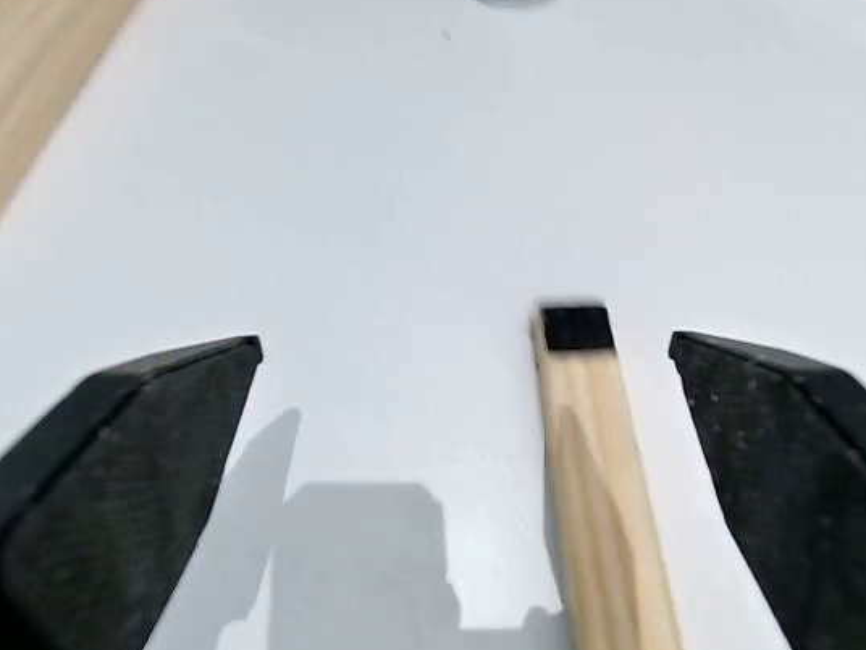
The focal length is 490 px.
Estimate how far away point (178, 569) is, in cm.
7.3
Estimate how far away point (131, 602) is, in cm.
6.2
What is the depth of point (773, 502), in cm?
7.0
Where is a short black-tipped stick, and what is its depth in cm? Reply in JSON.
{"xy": [593, 464], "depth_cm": 14.1}
